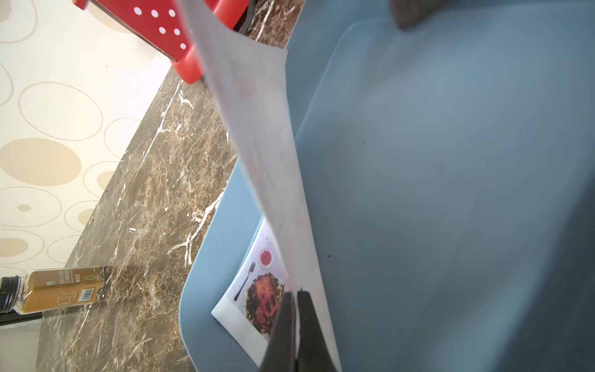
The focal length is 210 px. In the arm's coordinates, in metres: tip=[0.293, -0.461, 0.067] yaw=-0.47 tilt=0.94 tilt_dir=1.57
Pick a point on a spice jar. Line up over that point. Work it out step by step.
Spice jar: at (48, 290)
Where the gripper would land: (333, 291)
Offset right in the picture: about -0.410 m
Offset up in the picture: about -0.016 m
Picture right, in the arm's axes = (cos(yaw), sin(yaw)) = (cos(-0.47), sin(-0.47)) = (0.892, -0.453)
Picture up, in the arm's axes = (-sin(yaw), cos(yaw)) = (0.453, 0.892)
Move = offset right * picture right + offset up * picture up = -0.410 * (0.892, -0.453) + (-0.016) * (0.453, 0.892) = (-0.373, 0.171) m
Goal = tip + move = (0.293, -0.461) + (-0.373, 0.171) = (-0.080, -0.290) m
Length of the move = sqrt((-0.373)^2 + 0.171^2) = 0.410 m
Lined up before moving (within 0.02 m)? 0.410 >= 0.02, so no
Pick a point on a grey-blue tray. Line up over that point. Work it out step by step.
Grey-blue tray: at (443, 120)
Where the gripper would land: (333, 291)
Offset right in the picture: about 0.075 m
Offset up in the picture: about 0.088 m
Picture right, in the arm's axes = (cos(yaw), sin(yaw)) = (cos(-0.47), sin(-0.47)) = (0.892, -0.453)
Picture up, in the arm's axes = (-sin(yaw), cos(yaw)) = (0.453, 0.892)
Move = offset right * picture right + offset up * picture up = 0.075 * (0.892, -0.453) + 0.088 * (0.453, 0.892) = (0.107, 0.045) m
Goal = tip + move = (0.293, -0.461) + (0.107, 0.045) = (0.400, -0.416) m
Length of the move = sqrt(0.107^2 + 0.045^2) = 0.116 m
Lined up before moving (within 0.02 m)? 0.116 >= 0.02, so no
